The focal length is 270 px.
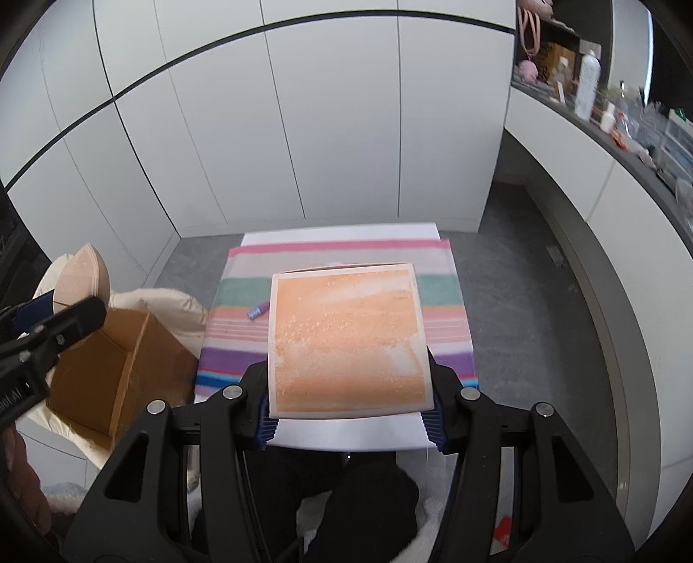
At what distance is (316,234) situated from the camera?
70.4 centimetres

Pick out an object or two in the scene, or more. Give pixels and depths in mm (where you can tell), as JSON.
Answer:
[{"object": "cardboard box", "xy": [117, 360]}, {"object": "blue tube", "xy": [257, 311], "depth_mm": 552}, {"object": "orange-faced square box", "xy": [349, 338], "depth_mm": 80}]

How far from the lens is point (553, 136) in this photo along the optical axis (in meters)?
0.526

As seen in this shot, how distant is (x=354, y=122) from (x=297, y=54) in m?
0.362

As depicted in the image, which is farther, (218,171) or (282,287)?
(218,171)

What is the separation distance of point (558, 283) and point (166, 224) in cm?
223.3

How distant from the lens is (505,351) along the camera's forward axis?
885mm

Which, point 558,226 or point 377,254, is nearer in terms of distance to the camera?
point 377,254

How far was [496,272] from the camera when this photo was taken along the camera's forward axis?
1126 mm

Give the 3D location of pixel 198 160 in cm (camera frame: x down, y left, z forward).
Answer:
(-55.5, 72.9, 106.7)

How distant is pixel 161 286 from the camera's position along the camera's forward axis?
1.256 metres

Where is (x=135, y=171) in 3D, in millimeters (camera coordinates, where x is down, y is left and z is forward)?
(-562, 1157, 1028)

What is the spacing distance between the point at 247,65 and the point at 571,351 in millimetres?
1758

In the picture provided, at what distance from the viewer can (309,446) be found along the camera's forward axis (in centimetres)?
38.3

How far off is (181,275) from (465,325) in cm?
142.4

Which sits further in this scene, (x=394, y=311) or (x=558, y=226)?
(x=558, y=226)

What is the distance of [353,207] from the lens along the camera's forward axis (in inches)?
49.44

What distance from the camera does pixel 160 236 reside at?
4.296 ft
